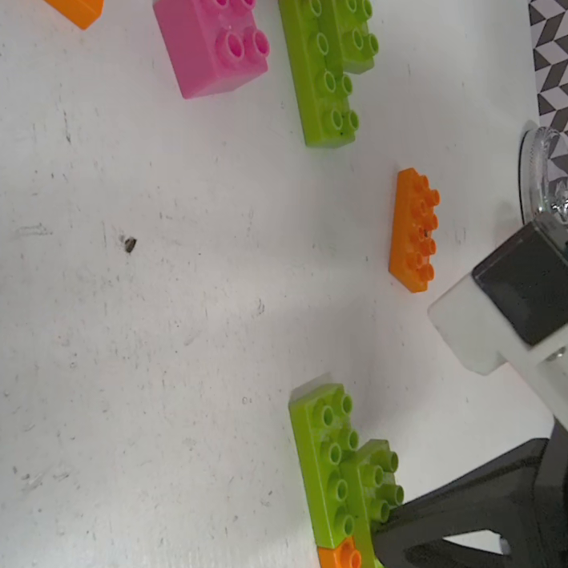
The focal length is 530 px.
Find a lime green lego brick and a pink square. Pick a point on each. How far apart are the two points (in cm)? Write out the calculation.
Lime green lego brick: at (319, 412), depth ≈ 23.4 cm
Pink square: at (217, 46), depth ≈ 18.9 cm
Gap across the image ≈ 13.4 cm
Depth gap = 23.4 - 18.9 = 4.5 cm
Straight-line distance = sqrt(gap across the image^2 + depth gap^2) = sqrt(13.4^2 + 4.5^2) = 14.1 cm
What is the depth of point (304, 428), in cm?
23.5
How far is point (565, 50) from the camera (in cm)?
63.6
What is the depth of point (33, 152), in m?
0.16
